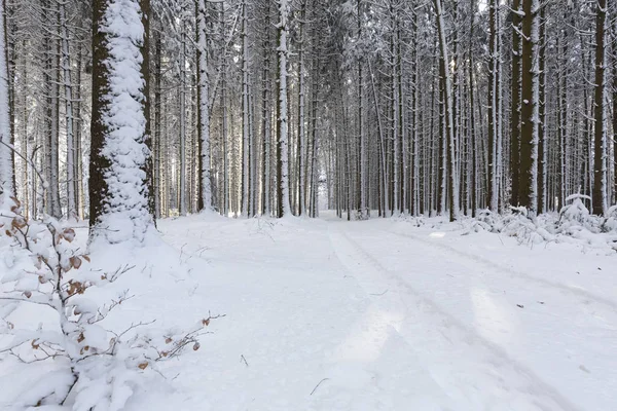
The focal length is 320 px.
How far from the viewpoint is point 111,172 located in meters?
3.69

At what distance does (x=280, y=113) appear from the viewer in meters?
12.9

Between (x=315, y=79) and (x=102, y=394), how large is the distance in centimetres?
2067

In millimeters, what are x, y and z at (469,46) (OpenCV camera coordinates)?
(8515, -8406, 16672)

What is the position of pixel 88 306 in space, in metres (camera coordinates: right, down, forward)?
(-1.09, 0.50, 1.57)

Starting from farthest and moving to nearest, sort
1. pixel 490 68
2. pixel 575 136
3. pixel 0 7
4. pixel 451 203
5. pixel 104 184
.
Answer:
pixel 575 136 > pixel 490 68 > pixel 451 203 > pixel 0 7 > pixel 104 184

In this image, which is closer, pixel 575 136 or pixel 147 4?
pixel 147 4

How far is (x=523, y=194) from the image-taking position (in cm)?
895

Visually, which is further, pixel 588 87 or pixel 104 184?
pixel 588 87

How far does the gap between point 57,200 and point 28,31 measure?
26.2ft

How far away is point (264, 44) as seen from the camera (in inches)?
710

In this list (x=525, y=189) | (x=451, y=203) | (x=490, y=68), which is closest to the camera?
(x=525, y=189)

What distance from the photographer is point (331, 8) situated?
20656mm

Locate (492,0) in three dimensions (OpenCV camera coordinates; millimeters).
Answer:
(6927, -7742, 11891)

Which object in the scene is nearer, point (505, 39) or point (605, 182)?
point (605, 182)

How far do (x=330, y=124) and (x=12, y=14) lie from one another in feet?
72.6

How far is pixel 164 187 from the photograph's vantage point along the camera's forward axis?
2616cm

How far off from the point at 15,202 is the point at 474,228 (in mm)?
9280

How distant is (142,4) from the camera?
13.6ft

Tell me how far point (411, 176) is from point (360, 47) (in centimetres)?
865

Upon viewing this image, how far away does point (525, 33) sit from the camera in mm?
8820

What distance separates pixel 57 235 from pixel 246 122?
14.8 meters

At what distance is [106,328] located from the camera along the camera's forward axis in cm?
227
